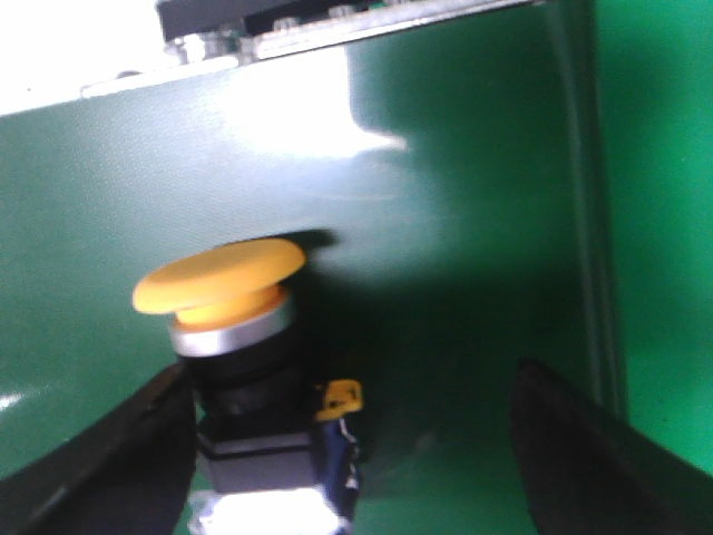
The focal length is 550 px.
Of the spot at (530, 437) and the spot at (27, 284), the lower depth value goes to the spot at (530, 437).
The distance between the lens and the spot at (248, 118) is 14 centimetres.
Checking the spot at (613, 441) against the spot at (231, 48), the farther from the camera turns out to be the spot at (231, 48).
